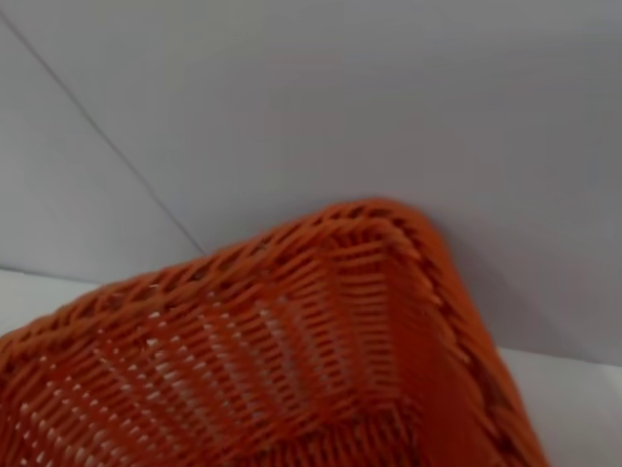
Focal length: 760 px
**Is the separation between the surface at (213, 465) and the camera under 0.2 metres? (Y/N)**
N.

**Of the surface at (561, 366) and the surface at (598, 51), which lies nearer to the camera?**
surface at (598, 51)

**distance camera the surface at (198, 38)
Use m. Roughly is fine. Just the number.**
0.24

**If you measured straight from the surface at (292, 383) to the surface at (486, 100) with a ruler, what would you get in m? Roughly is fine. Just the number.**
0.20

**Report the depth value at the surface at (292, 383). Use m. Roughly is fine. Just the number.**
0.37

**How far back from the lens is the surface at (486, 100) in m? Roughly is fine. Just the number.**
0.22

**What's the as-the-crow-flies distance from the surface at (598, 51) to the surface at (561, 366) in m? Roughly is fine. Just the number.**
0.20

